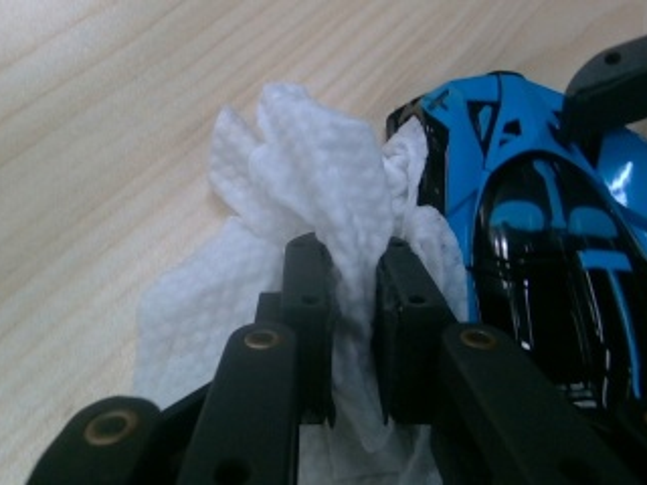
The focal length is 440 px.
<question>How far into the scene is the car seen at (573,233), counting from the camera? Give it in millimeters.</question>
<answer>101 millimetres</answer>
<question>How much further from the camera does pixel (19,85) appear to be than the crumpled white wipe seen at (320,162)? Give it in millimeters.</question>
<answer>24 millimetres</answer>
<question>From the viewpoint of this shot, is pixel (43,136) under 71 millimetres away?</question>
<answer>No</answer>
<question>Find the depth of pixel (326,265). Give it in millimeters.</question>
<answer>85 millimetres</answer>
<question>Which is the far one, pixel (25,425) or pixel (637,126)?</question>
<answer>Pixel (637,126)</answer>
<question>distance from camera to pixel (555,225)? Give it in millimeters.</question>
<answer>102 millimetres</answer>
